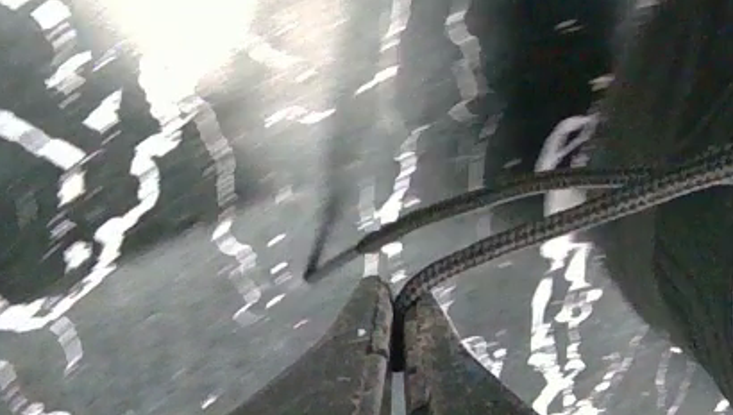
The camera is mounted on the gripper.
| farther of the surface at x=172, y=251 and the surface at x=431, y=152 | The surface at x=431, y=152. |
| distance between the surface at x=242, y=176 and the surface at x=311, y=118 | 2 cm. |
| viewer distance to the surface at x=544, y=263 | 24 cm. |
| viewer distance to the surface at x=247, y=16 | 15 cm. |
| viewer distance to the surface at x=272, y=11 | 15 cm. |
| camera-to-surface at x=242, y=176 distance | 17 cm. |
